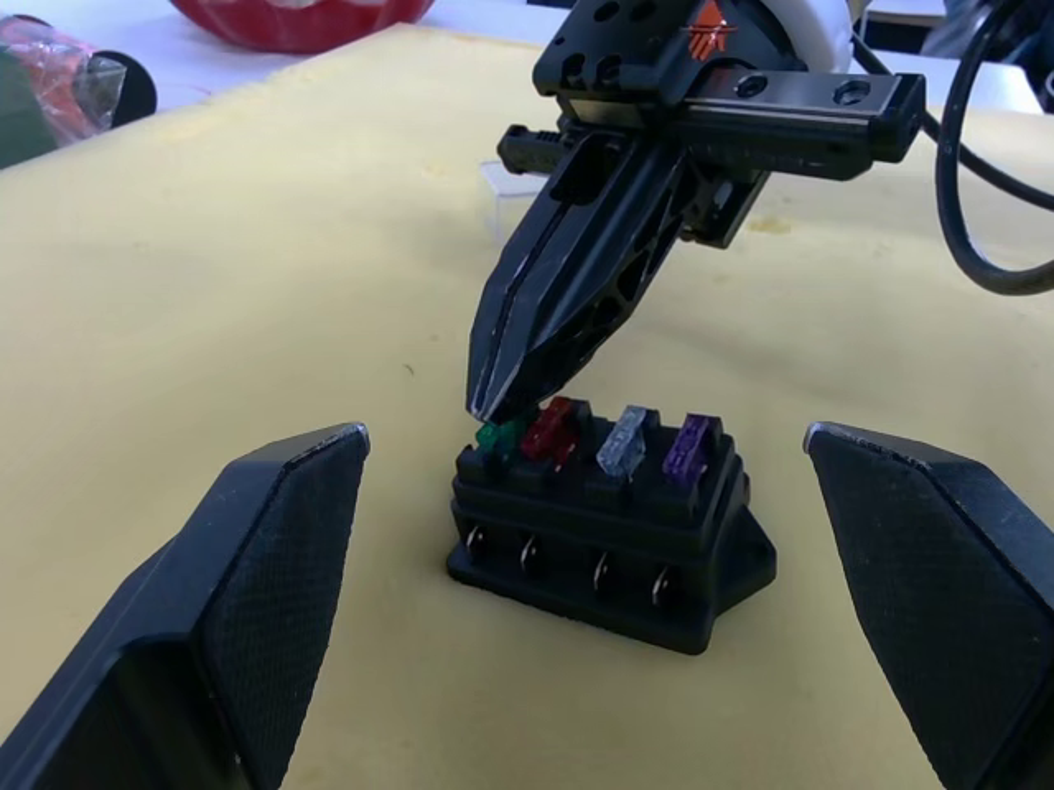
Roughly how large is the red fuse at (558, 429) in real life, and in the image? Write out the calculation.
Actual size ≈ 1.5 cm
Opposite edges: (535, 461), (573, 409)
Size in pixels = √((573 - 535)² + (461 - 409)²) = 64 px
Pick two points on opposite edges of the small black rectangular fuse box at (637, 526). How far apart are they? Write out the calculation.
Actual size ≈ 7.7 cm
Opposite edges: (452, 503), (771, 544)
Size in pixels = √((771 - 452)² + (544 - 503)²) = 322 px
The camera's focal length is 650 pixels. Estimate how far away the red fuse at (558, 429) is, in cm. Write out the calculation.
Depth = focal length · actual size / size in pixels = 650 · 1.5 / 64 = 15.2 cm
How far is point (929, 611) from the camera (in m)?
0.072
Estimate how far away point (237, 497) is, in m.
0.071
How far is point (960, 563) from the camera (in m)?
0.067
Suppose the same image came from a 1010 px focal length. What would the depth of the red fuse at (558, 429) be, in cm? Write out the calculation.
Depth = focal length · actual size / size in pixels = 1010 · 1.5 / 64 = 23.7 cm
